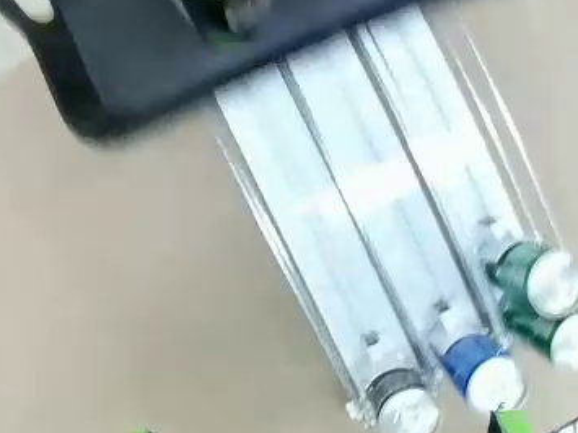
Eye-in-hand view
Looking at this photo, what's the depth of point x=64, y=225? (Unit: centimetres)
55.7
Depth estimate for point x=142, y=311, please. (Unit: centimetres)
56.2
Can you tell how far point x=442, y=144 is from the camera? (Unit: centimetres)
54.7
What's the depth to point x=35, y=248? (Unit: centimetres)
55.8
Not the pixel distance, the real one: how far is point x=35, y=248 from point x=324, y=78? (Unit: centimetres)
33.0
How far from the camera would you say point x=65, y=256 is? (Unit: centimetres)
55.9
